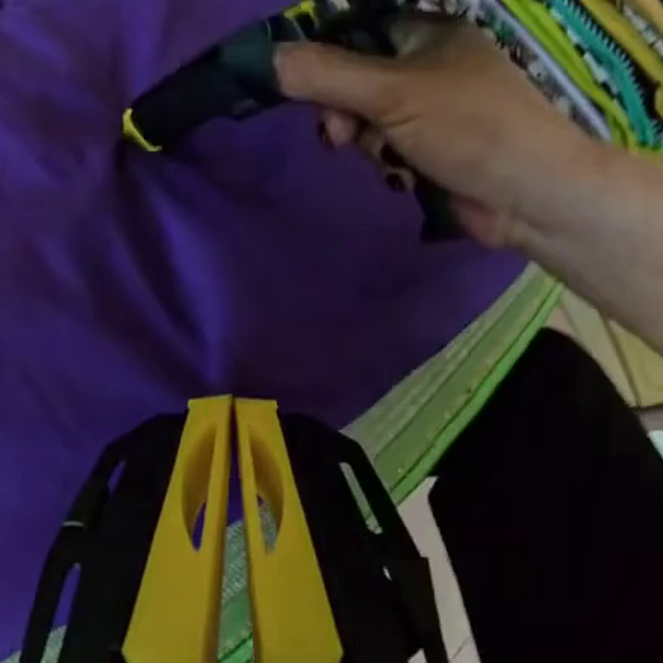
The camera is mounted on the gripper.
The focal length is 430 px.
Operator: How much is the distance from the surface at 374,394 to the surface at 117,239?
Robot: Approx. 16.2 centimeters
Operator: Judging from the image, how far is the surface at 268,264 from the surface at 52,312?
Robot: Approx. 11.6 centimeters
Operator: From where the camera is, is the surface at 374,394 the more distant one compared to the surface at 52,312? Return a boolean.
Robot: True
Operator: Less than 20 centimeters between the lens and the surface at 494,321? Return a boolean.
Robot: False
Operator: For this image, is the surface at 158,406 less than 9.7 centimeters away from the camera? Return a boolean.
Robot: False
Operator: Depth reading at the surface at 268,264?
Robot: Approx. 23.3 centimeters
